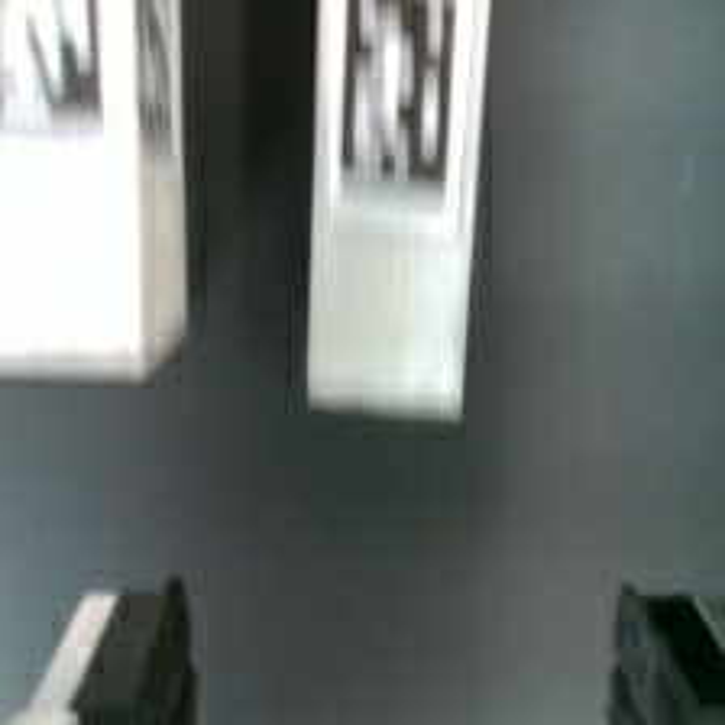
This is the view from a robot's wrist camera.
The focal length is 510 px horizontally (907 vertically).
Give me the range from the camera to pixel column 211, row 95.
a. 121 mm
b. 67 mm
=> a. 121 mm
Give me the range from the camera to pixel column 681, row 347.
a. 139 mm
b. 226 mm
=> a. 139 mm
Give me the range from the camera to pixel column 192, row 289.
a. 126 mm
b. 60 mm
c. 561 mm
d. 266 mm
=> a. 126 mm
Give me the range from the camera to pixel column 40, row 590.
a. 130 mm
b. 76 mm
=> a. 130 mm
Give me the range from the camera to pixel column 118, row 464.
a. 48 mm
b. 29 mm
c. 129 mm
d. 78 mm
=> c. 129 mm
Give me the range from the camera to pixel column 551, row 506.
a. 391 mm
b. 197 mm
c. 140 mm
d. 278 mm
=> c. 140 mm
